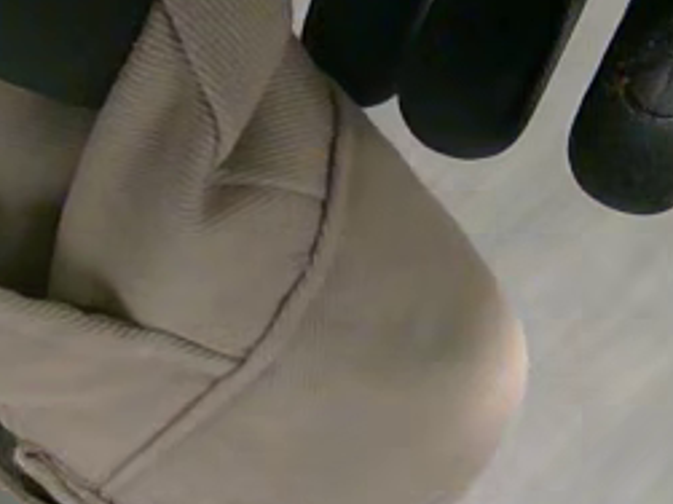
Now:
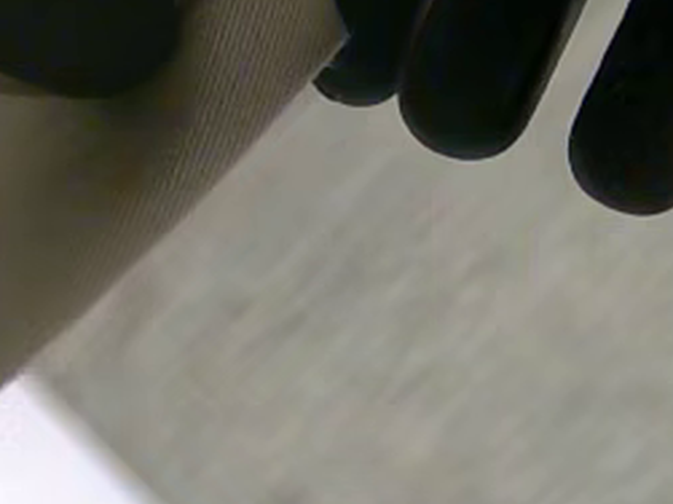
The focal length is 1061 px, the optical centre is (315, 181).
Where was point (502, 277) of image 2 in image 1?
out of view
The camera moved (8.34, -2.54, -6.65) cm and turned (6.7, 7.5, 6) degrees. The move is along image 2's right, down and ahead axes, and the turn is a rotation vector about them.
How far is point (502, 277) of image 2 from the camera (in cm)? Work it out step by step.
Match in image 1: out of view, so can't triangulate
Depth by eye ≈ 68.9 cm
